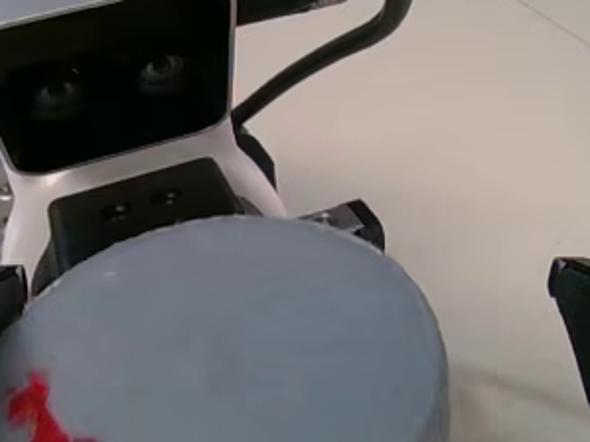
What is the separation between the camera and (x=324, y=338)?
8.0 cm

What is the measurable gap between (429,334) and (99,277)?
0.128 ft

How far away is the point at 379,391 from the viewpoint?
0.242 ft

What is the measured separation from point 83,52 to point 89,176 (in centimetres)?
3.4

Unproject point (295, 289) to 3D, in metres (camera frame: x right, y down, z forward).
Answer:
(0.000, 0.007, 0.086)

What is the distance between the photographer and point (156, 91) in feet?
0.460

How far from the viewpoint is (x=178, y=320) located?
0.084 metres

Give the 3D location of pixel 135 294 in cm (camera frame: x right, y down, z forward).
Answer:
(-1.8, 0.8, 8.9)

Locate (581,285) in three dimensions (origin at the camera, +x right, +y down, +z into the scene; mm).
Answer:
(35, 8, 99)

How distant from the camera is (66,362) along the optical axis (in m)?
0.082

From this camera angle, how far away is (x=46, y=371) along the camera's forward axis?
0.081 metres

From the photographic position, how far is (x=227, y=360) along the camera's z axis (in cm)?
7.9

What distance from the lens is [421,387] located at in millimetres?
74

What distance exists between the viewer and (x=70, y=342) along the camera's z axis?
84mm

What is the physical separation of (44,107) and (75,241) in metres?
0.024

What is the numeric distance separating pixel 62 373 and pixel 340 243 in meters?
0.034
